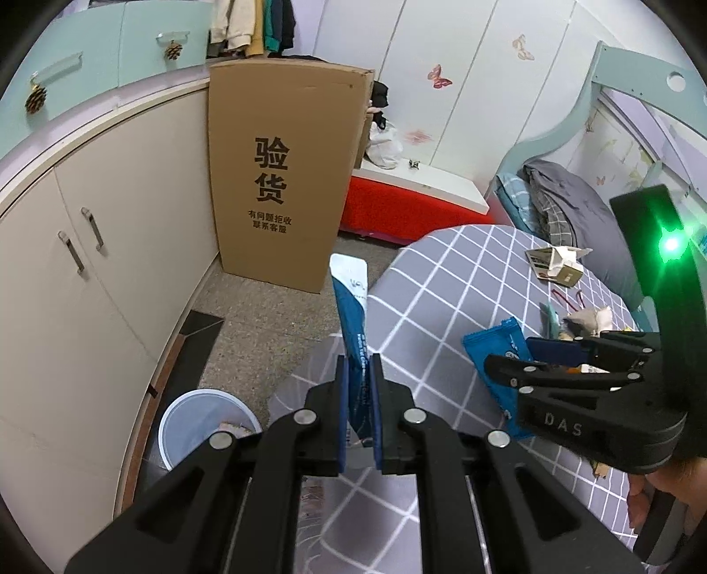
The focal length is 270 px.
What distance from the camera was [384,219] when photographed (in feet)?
4.016

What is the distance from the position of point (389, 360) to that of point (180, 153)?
0.764m

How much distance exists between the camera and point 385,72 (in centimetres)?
96.6

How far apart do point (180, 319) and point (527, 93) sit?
6.214 feet

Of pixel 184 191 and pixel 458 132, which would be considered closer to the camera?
pixel 184 191

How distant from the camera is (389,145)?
106.4 centimetres

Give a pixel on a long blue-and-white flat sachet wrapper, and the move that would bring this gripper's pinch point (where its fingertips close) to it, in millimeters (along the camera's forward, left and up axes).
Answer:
[351, 310], offset (0, 2, 28)

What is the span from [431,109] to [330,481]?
1464 millimetres

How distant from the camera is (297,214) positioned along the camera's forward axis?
0.830 meters

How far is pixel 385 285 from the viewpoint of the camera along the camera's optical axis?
0.213 m

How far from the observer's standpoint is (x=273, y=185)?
750 millimetres

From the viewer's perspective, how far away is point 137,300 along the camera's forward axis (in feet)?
1.788

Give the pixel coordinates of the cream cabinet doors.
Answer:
(97, 282)

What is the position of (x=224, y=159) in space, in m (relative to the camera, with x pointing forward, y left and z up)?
(0.682, 0.399, 0.415)

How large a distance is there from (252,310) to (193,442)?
0.540 meters

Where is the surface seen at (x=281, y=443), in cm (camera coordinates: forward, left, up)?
(6.5, 2.1, -4.1)

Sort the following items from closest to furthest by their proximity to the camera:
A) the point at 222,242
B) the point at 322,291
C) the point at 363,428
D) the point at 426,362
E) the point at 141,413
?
the point at 363,428 < the point at 426,362 < the point at 141,413 < the point at 222,242 < the point at 322,291

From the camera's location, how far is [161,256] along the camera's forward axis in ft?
2.049

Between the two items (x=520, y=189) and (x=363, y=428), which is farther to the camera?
(x=520, y=189)
